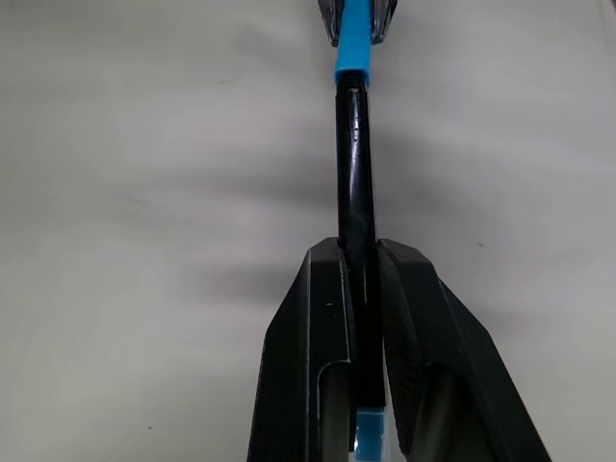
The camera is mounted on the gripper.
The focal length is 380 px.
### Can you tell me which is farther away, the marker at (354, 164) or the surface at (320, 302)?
The marker at (354, 164) is the more distant one.

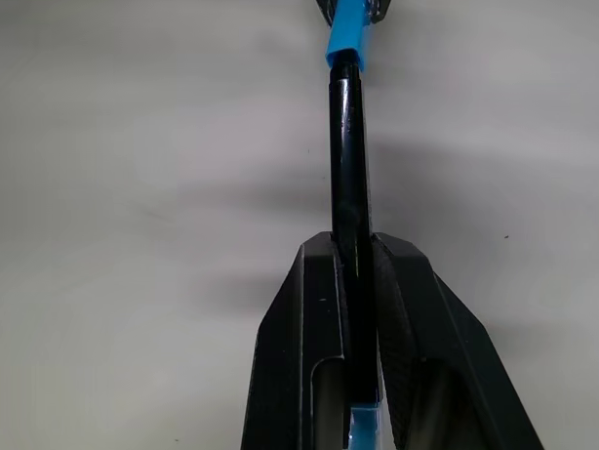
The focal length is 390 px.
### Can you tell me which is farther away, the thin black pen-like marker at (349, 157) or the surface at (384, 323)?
The thin black pen-like marker at (349, 157) is the more distant one.

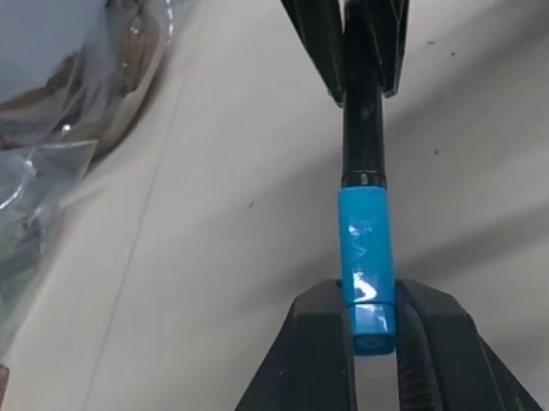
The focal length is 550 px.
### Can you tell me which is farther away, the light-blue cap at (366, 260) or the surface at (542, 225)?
The surface at (542, 225) is the more distant one.

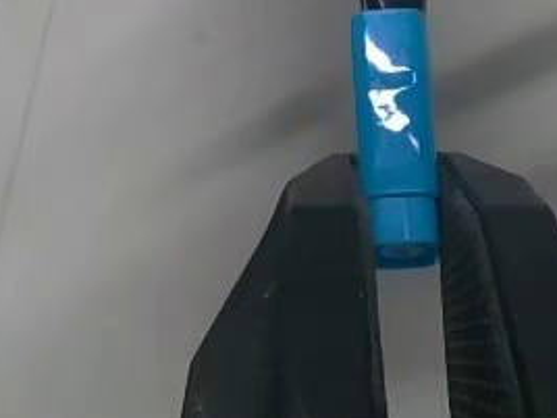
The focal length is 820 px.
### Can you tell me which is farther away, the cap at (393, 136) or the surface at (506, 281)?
The cap at (393, 136) is the more distant one.

